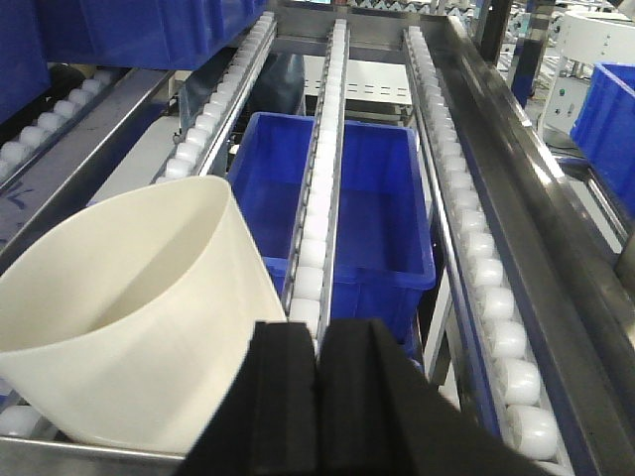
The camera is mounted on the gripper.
The Euclidean distance from the roller lane at (318,209) to the bin at (140,317) measures two hundred fifty-four millimetres.
In camera coordinates, the roller lane at (318,209) has a depth of four hundred forty-five millimetres.
Measured from the camera, the farther of pixel (17,448) and the bin at (140,317) is pixel (17,448).
The estimated distance from pixel (262,355) to pixel (41,93) is five hundred seventy-eight millimetres.
Depth comparison of pixel (111,236) and pixel (202,22): the farther is pixel (202,22).
